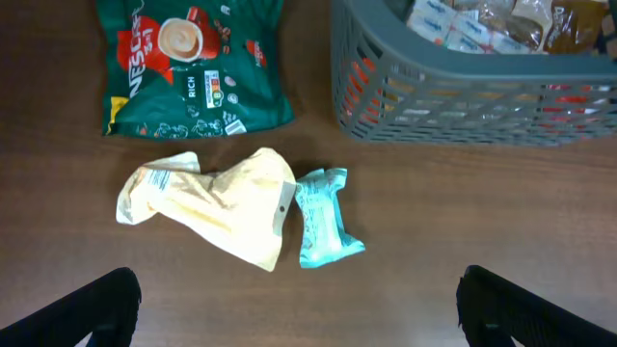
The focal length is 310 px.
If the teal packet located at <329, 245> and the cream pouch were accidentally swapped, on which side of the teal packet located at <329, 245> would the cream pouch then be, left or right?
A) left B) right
B
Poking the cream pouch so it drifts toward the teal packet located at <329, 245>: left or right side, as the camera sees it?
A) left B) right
A
